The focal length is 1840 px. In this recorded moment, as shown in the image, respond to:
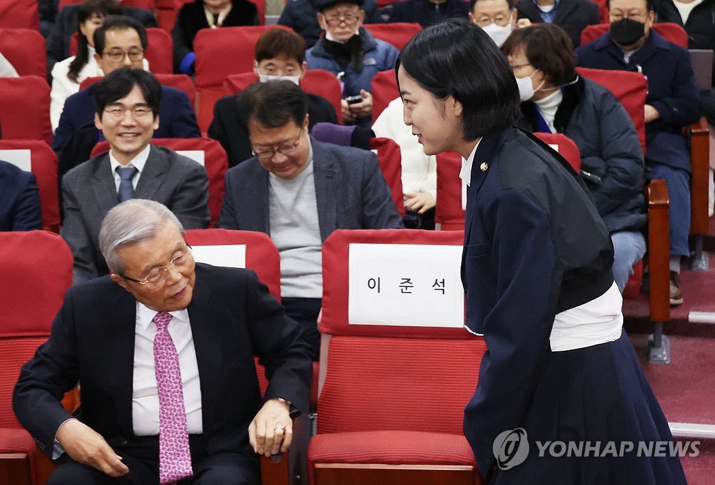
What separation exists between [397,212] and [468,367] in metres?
1.28

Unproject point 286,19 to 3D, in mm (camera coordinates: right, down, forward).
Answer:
(-385, -1214, 10016)

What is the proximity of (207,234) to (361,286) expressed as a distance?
0.45 m

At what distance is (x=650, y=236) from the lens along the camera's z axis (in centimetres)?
617

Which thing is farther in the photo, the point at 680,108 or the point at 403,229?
the point at 680,108

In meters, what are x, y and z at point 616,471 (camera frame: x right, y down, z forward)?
(0.41, 0.36, 2.91)

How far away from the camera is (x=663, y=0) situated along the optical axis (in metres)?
9.07

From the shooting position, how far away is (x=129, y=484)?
3.97m

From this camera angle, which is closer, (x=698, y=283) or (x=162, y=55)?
(x=698, y=283)

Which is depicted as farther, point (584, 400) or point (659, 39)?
point (659, 39)

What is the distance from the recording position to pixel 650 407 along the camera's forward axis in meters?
3.10

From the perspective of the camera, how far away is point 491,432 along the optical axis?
9.41ft

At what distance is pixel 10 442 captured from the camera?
406 cm

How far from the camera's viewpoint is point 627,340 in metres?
3.04

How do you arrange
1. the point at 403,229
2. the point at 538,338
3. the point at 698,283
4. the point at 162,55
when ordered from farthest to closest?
the point at 162,55 > the point at 698,283 > the point at 403,229 > the point at 538,338

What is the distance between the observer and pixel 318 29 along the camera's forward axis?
9.91m

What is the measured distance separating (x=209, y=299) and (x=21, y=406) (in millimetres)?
474

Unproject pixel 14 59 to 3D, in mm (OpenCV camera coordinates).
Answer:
(-1700, -905, 9102)

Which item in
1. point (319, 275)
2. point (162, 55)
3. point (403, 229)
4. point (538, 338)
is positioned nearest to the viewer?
point (538, 338)

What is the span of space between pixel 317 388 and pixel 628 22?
139 inches

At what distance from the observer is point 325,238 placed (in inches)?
221

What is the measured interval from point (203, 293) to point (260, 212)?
158 cm

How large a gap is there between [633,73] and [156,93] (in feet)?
6.40
